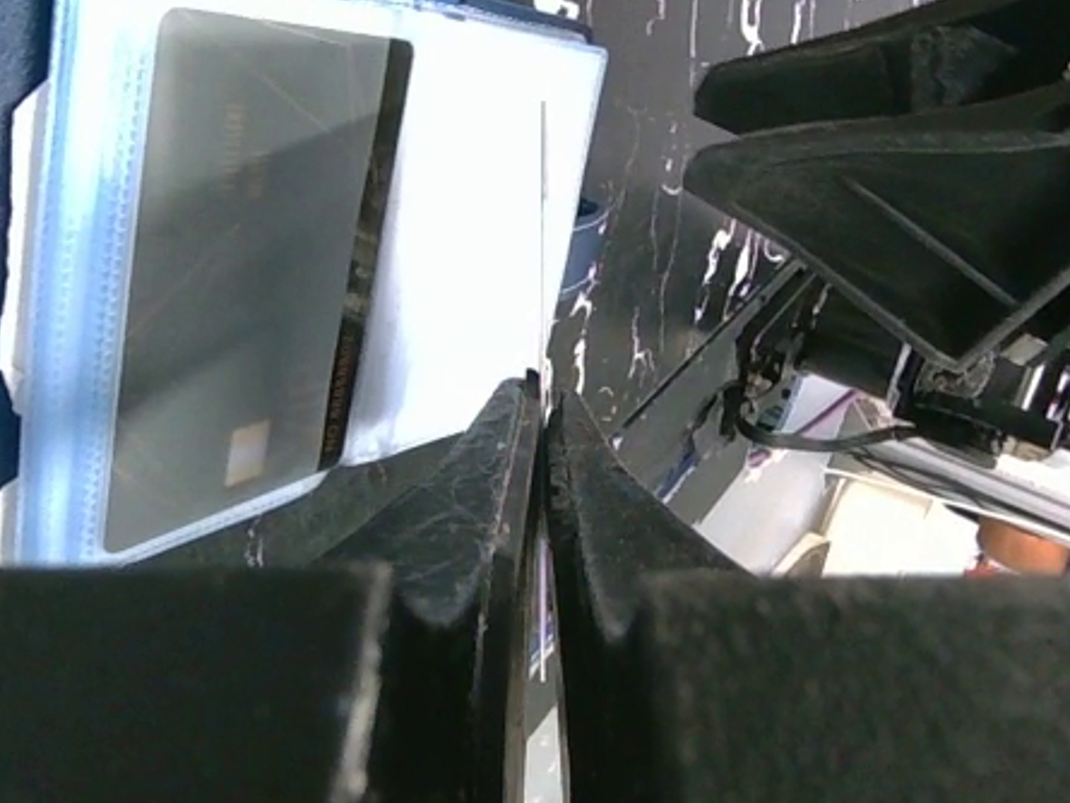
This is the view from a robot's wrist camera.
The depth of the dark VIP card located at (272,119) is 0.15 meters.
